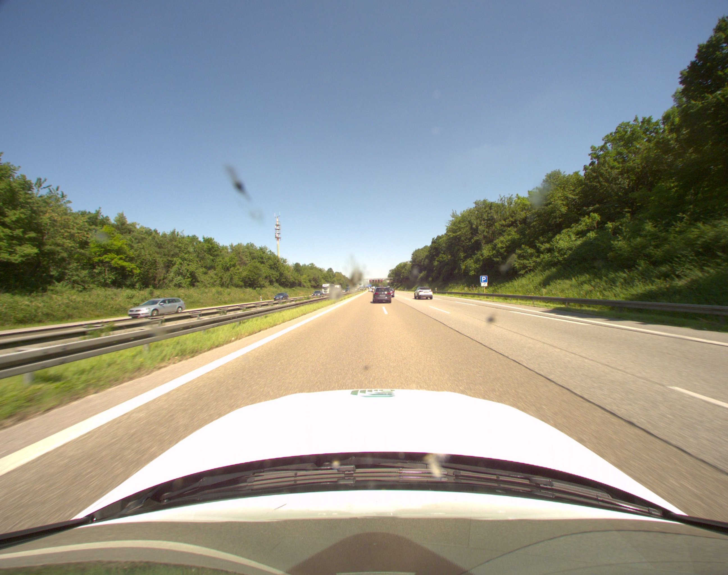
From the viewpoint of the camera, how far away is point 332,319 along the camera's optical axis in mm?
13465

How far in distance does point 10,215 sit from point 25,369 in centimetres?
3242

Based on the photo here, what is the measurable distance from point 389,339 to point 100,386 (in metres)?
6.01

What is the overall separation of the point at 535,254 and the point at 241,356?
3709cm

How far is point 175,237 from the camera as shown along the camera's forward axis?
156 feet

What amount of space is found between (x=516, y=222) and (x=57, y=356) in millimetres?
51864

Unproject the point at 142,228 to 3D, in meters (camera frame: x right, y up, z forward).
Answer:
(-46.20, 11.66, 55.60)

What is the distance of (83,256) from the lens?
30170mm

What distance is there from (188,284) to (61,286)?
18.9 m

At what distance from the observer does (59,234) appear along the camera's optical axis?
28039mm

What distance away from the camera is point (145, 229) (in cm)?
5554

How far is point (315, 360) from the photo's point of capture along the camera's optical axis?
5811 mm

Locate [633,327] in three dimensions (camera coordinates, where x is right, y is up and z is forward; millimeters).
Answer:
(9326, -1462, 9610)

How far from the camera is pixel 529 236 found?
3629 cm

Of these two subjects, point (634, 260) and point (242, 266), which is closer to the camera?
point (634, 260)

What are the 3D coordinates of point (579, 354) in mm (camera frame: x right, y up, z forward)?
(4570, -1475, 5922)

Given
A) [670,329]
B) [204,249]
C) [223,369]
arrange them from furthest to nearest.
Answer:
[204,249] → [670,329] → [223,369]

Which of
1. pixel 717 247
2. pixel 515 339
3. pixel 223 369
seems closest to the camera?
pixel 223 369

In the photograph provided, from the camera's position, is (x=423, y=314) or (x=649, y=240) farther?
(x=649, y=240)

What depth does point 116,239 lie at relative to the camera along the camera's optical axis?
114 feet

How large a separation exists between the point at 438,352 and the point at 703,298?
51.7ft

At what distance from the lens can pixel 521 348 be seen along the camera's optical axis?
21.5 ft

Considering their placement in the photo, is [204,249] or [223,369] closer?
[223,369]
